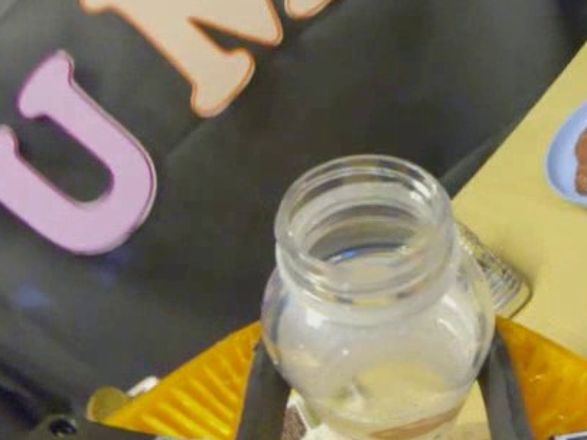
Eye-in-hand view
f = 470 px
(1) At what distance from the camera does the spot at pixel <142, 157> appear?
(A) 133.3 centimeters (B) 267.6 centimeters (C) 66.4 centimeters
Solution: (C)
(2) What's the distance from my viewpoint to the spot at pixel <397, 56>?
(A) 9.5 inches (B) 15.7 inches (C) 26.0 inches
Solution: (C)
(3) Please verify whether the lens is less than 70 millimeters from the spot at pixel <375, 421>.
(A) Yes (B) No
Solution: (B)
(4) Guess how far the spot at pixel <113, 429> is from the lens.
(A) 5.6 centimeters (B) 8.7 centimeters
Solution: (B)
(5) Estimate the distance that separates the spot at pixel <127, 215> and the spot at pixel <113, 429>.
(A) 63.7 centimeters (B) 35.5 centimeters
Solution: (A)
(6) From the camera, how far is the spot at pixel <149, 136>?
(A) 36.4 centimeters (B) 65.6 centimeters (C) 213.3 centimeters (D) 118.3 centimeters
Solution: (B)
